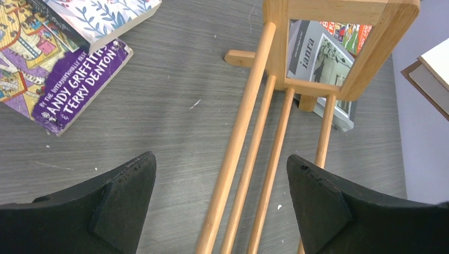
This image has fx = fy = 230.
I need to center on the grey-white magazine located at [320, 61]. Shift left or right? right
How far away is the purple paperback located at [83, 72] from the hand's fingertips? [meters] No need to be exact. 0.21
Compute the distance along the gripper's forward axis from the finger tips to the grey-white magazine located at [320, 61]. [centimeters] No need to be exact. 32
